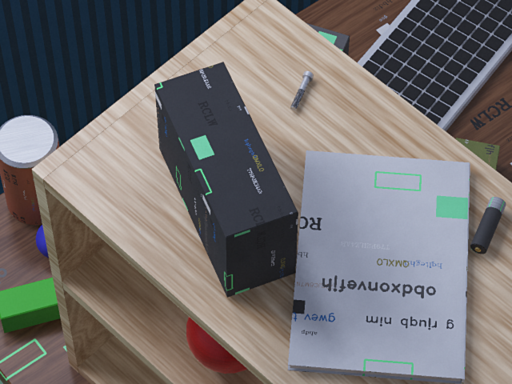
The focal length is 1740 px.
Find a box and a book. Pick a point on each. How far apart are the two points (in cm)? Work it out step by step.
Box: pixel (226, 179), depth ≈ 136.2 cm
Book: pixel (382, 268), depth ≈ 142.0 cm
Offset in the image plane ≈ 14.5 cm
Depth offset = 142.0 - 136.2 = 5.8 cm
Straight-line distance = √(offset in the image plane² + depth offset²) = √(14.5² + 5.8²) = 15.6 cm
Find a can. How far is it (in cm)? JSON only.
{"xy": [19, 160], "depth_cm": 178.3}
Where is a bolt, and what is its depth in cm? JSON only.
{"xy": [302, 90], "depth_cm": 151.8}
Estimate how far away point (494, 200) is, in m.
1.45
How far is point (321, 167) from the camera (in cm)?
147.2
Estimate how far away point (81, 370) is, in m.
1.78
